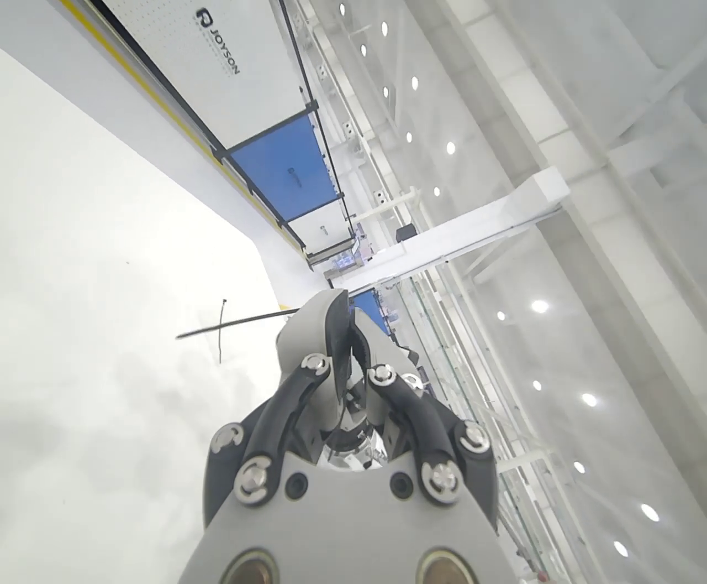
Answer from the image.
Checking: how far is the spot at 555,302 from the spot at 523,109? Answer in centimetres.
Just about 223.2 cm.
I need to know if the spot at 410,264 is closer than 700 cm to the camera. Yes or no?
yes
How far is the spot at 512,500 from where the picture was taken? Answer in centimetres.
Roughly 392.9 cm from the viewpoint.
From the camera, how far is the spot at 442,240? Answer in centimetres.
Its depth is about 304.3 cm.
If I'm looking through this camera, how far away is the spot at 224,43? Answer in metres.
It's roughly 1.328 m from the lens.
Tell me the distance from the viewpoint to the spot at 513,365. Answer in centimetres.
It's 396.9 cm away.
